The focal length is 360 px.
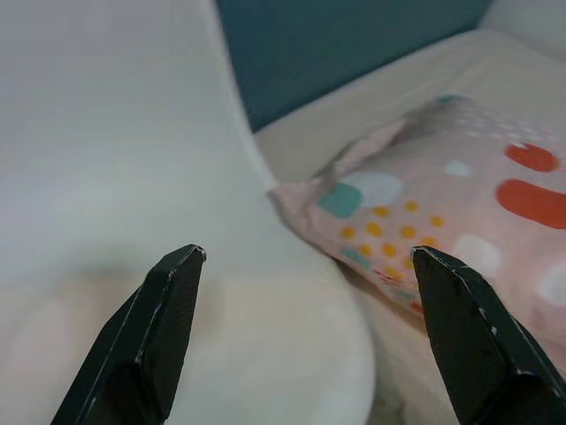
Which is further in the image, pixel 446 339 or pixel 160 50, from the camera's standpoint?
pixel 160 50

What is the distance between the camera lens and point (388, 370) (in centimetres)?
38.8

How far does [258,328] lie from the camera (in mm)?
371

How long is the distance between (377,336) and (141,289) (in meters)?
0.362

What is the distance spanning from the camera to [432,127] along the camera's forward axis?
0.454 meters

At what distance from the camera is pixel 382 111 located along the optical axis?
717 mm

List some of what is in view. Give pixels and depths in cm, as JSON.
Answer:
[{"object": "chair seat", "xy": [266, 336], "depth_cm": 36.6}]

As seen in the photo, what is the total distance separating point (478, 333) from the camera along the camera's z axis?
7.6cm

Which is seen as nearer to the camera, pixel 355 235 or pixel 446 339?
pixel 446 339

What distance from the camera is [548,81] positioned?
867 millimetres

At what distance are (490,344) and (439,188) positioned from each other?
0.308 meters

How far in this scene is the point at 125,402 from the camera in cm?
6.8

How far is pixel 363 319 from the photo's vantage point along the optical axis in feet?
1.277

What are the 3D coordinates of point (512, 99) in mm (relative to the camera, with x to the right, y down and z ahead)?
(511, -248, 805)

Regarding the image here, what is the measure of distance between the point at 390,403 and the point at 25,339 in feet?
1.221

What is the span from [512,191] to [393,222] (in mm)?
113

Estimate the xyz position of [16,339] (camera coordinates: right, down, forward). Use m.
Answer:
(-0.244, 0.118, 0.328)

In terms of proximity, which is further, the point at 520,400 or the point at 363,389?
the point at 363,389
